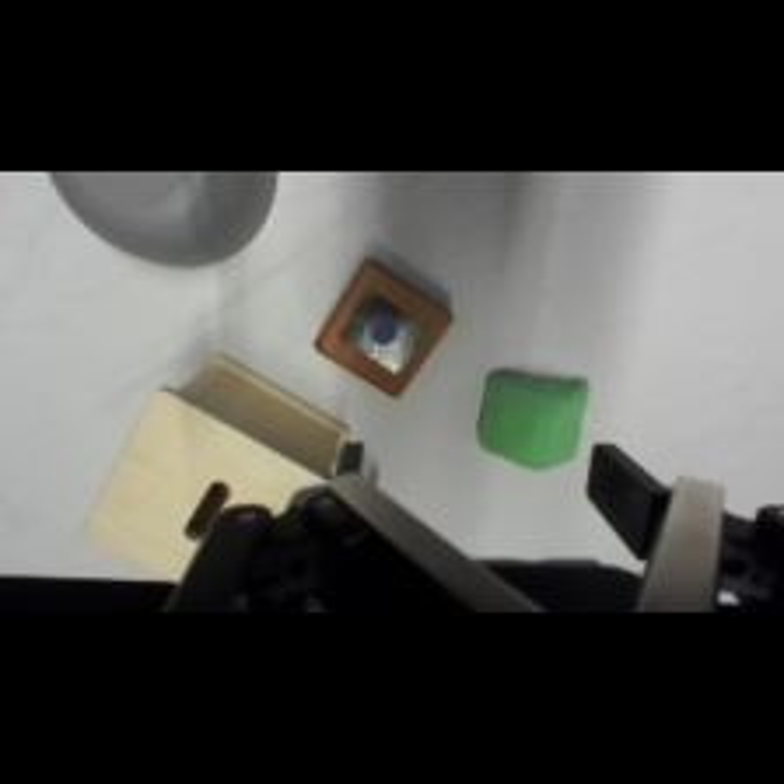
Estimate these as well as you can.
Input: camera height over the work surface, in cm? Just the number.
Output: 39.8
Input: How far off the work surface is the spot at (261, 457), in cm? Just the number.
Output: 10.5
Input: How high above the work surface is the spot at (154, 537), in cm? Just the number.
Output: 10.8
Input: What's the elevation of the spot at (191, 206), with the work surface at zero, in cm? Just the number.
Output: 5.1
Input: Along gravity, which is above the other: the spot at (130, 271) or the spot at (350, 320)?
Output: spot at (350, 320)
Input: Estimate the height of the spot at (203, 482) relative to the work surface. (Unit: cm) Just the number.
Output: 10.7
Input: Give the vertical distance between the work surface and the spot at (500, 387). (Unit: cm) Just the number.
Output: 2.4
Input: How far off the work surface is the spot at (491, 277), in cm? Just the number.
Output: 0.0
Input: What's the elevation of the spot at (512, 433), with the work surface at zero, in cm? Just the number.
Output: 3.6
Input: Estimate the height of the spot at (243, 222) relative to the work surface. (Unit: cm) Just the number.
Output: 2.2
